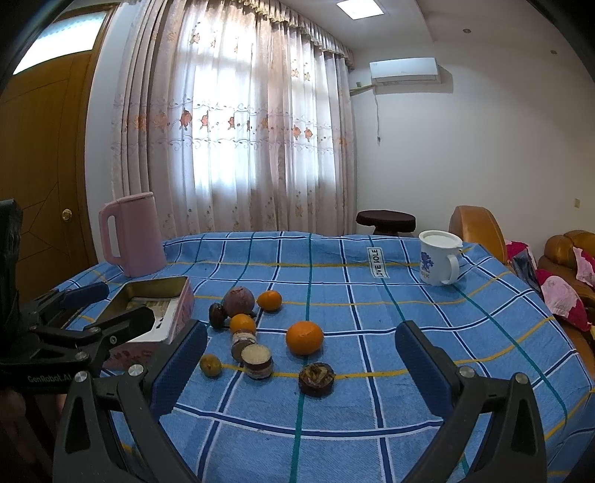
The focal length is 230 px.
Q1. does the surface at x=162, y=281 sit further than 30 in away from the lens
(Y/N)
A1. N.

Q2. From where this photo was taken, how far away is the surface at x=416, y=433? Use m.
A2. About 0.145 m.

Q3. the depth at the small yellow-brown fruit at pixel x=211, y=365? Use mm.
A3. About 227 mm.

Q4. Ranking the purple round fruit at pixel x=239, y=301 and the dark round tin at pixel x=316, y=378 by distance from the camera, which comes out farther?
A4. The purple round fruit.

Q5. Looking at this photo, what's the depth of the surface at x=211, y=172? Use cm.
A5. About 128.5 cm.

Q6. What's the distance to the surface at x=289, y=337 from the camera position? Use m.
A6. About 0.271 m.

